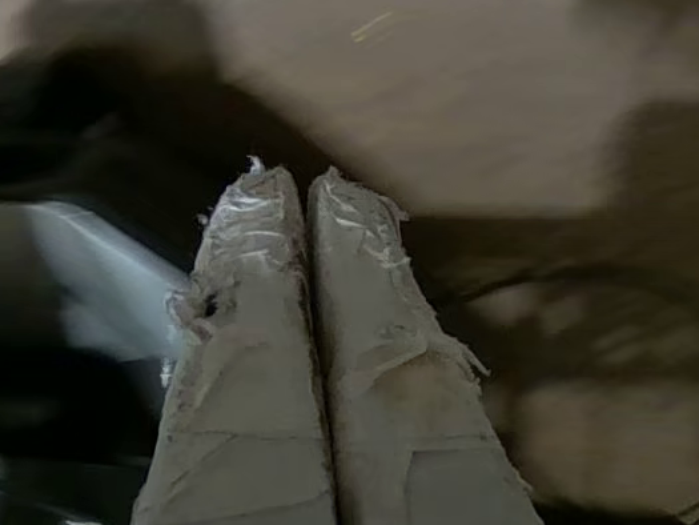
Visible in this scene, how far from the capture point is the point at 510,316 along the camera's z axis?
2.349ft

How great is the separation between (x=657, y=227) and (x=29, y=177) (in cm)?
43.8

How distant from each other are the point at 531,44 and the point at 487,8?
0.038m

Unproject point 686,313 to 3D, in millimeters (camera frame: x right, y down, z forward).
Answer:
(250, 39, 688)

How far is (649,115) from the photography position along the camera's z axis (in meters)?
0.600

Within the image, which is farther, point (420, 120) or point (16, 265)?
point (420, 120)

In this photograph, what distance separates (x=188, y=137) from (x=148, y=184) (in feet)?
0.648

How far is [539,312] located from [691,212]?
0.136 m

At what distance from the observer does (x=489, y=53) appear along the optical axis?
1.949 ft

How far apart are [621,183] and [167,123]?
1.100ft

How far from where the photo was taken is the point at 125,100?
2.153 feet

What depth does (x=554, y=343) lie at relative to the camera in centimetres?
72.6

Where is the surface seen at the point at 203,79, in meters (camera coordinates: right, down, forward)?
(-0.111, -0.137, 0.636)

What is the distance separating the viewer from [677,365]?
71.9 cm

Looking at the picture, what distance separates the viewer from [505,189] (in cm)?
64.9

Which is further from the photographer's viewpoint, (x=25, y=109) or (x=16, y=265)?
(x=25, y=109)

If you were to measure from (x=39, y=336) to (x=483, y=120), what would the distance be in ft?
1.110

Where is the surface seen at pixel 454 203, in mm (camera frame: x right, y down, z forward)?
(76, -44, 661)

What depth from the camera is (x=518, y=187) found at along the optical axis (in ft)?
2.124

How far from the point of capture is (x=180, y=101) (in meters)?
0.649
